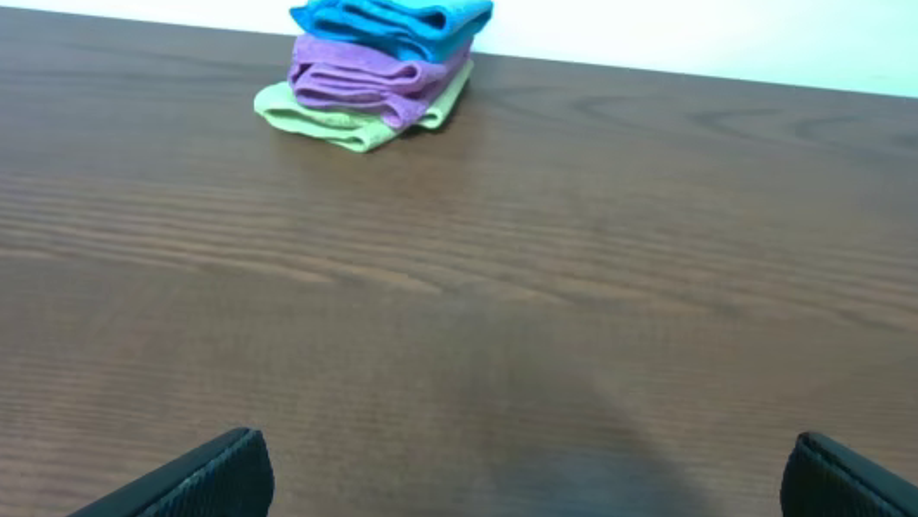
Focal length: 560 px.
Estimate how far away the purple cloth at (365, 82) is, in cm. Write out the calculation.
Real size: about 11.7 cm
Opposite edges: (289, 78), (444, 87)
Size in the image = sqrt((444 - 289)^2 + (87 - 78)^2) = 155 px
Distance from the camera = focal length * real size / size in the image = 560 * 11.7 / 155 = 42.3 cm
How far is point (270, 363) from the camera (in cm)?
27.7
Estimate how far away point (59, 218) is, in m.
0.34
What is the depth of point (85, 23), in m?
0.55
